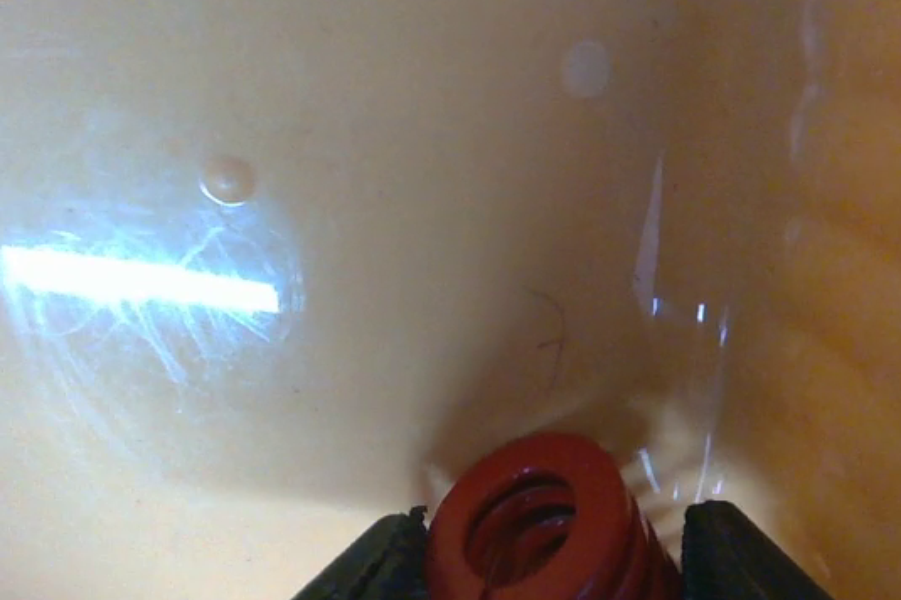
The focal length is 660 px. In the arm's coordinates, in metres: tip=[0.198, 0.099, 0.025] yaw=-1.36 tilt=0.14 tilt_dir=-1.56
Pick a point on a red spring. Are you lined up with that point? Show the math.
Red spring: at (548, 567)
Going straight down, the gripper lands at: (540, 541)
Gap right in the image ≈ 0.000 m
Gap up in the image ≈ 0.007 m, ignoring height (the point only appears below the landing spot because of the viewpoint)
Image right, in the arm's axes = (cos(yaw), sin(yaw)) = (cos(-1.36), sin(-1.36)) = (0.209, -0.978)
Image up, in the arm's axes = (-sin(yaw), cos(yaw)) = (0.978, 0.209)
Move = gap right × image right + gap up × image up = 0.000 × (0.209, -0.978) + 0.007 × (0.978, 0.209) = (0.007, 0.001) m
New position = tip + move = (0.198, 0.099) + (0.007, 0.001) = (0.205, 0.100) m
Distance to move = √(0.007² + 0.001²) = 0.007 m
Lined up (within 0.02 m)? 0.007 < 0.02, so yes
